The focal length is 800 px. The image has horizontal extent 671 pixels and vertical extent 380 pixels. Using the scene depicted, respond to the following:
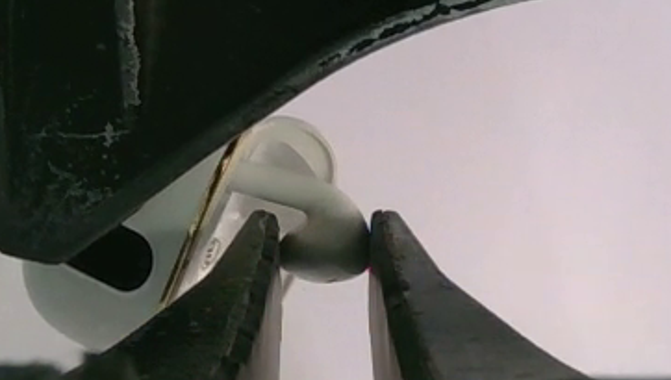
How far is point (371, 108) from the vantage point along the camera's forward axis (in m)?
0.781

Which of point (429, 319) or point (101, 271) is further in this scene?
point (101, 271)

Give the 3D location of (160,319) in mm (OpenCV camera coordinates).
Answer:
(-20, 15, 94)

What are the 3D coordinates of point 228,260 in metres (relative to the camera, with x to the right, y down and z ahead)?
(-0.015, 0.010, 0.114)

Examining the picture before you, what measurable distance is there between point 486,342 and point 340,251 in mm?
54

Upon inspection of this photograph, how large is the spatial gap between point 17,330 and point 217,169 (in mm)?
674

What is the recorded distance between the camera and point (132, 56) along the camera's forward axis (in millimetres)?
110

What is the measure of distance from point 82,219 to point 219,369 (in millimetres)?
60

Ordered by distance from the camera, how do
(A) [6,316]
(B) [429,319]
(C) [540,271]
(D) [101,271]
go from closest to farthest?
(B) [429,319]
(D) [101,271]
(A) [6,316]
(C) [540,271]

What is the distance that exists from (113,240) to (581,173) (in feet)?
2.350

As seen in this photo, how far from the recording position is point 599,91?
80.2 cm

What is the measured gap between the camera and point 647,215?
2.614 feet

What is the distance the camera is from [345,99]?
780mm

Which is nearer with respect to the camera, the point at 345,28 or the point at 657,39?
the point at 345,28

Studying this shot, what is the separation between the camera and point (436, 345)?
0.083 meters

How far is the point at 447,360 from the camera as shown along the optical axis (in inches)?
3.11

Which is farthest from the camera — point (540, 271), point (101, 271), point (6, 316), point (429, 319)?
point (540, 271)

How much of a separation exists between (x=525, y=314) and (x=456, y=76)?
23.9cm

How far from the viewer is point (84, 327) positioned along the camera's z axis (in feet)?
0.481

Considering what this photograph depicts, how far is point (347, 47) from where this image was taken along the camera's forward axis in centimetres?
10.1

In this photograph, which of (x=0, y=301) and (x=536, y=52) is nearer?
(x=0, y=301)

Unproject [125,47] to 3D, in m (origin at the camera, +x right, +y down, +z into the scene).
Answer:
(-0.029, -0.020, 0.109)
